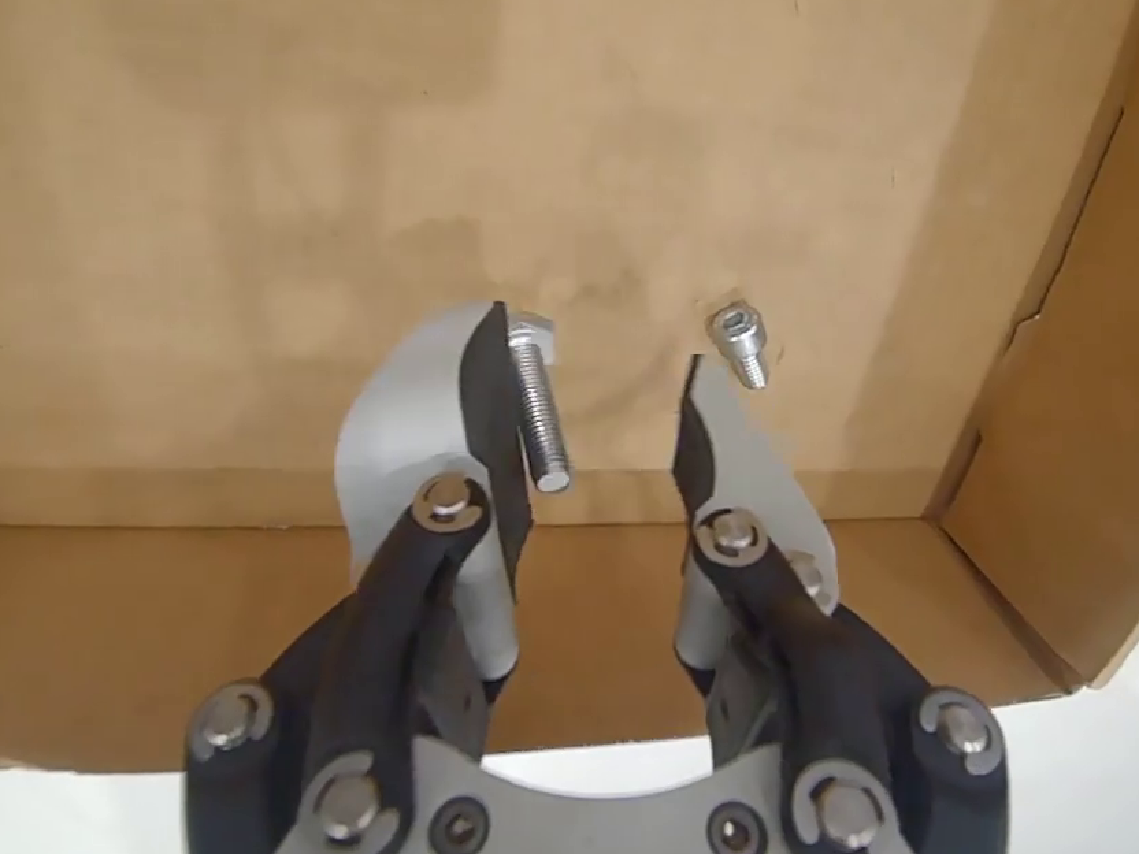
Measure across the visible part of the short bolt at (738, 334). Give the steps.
Real size ≈ 2.4 cm
Edges: (724, 305), (765, 387)
Apparent size = √((765 − 724)² + (387 − 305)²) = 92 px
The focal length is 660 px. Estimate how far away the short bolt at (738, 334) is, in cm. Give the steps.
Distance = focal length × real size ÷ apparent size = 660 × 2.4 ÷ 92 = 17.2 cm
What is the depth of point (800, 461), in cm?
19.2
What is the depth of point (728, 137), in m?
0.15
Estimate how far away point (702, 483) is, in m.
0.11
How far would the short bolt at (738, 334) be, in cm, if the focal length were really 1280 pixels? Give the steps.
Distance = focal length × real size ÷ apparent size = 1280 × 2.4 ÷ 92 = 33.4 cm
